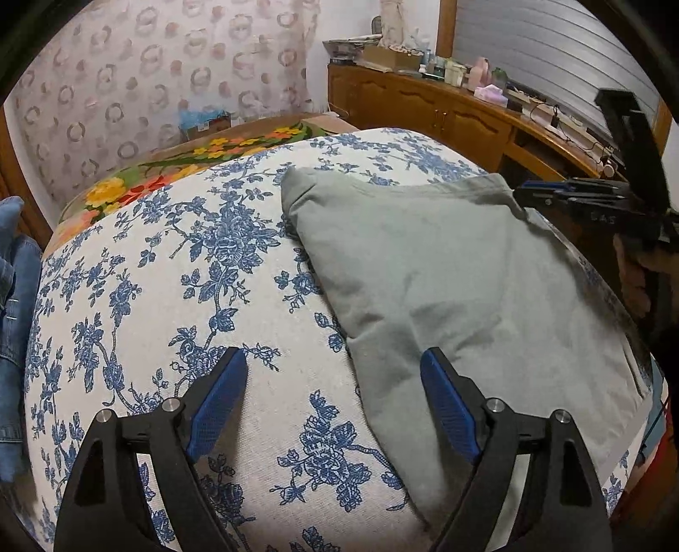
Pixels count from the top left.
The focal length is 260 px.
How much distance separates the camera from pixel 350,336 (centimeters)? In this image, the depth of pixel 350,336 is roughly 11.6 centimeters.
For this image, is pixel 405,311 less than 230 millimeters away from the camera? yes
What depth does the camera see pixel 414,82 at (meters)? Measured from the camera, pixel 414,82 is 1.019 meters away.
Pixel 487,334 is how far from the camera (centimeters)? The camera sees pixel 487,334 at a depth of 11.7 centimeters.
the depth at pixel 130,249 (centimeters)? The distance between the lens and pixel 130,249 is 15.8 centimeters.
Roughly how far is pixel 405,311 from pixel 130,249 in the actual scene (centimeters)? The direct distance between pixel 405,311 and pixel 130,249 works out to 19.8 centimeters.
